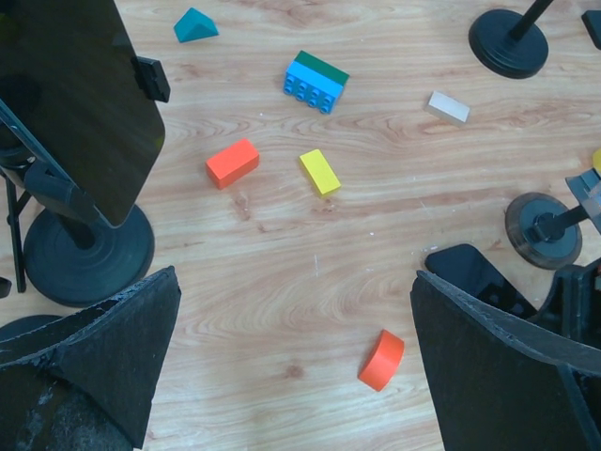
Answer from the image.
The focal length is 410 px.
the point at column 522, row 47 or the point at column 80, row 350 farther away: point at column 522, row 47
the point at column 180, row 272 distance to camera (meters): 0.39
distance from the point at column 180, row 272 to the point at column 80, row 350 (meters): 0.31
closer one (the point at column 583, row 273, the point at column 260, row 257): point at column 583, row 273
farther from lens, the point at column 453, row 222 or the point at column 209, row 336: point at column 453, row 222
